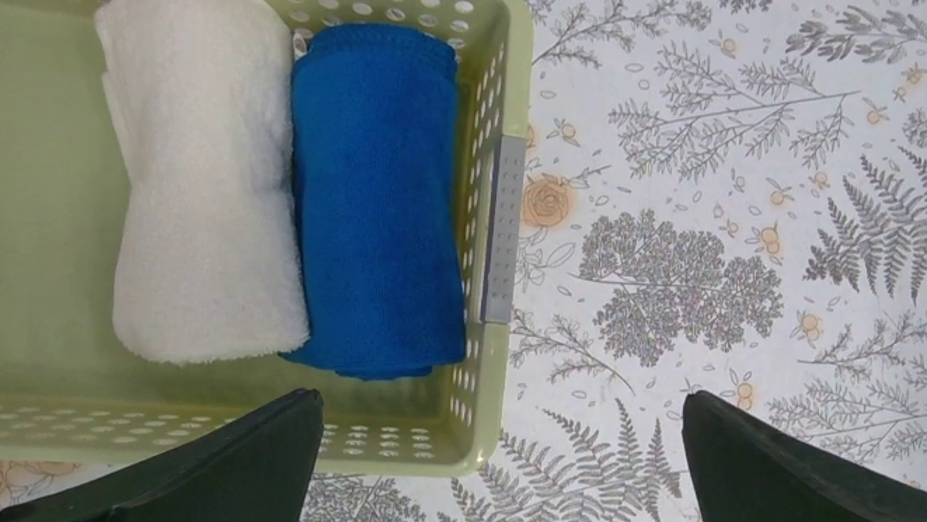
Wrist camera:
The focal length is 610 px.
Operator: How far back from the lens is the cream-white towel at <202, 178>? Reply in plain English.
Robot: Looks like 25 cm.
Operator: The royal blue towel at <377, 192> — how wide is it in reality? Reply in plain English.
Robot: Just about 7 cm.
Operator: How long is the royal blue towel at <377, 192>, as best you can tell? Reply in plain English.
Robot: That's around 16 cm.
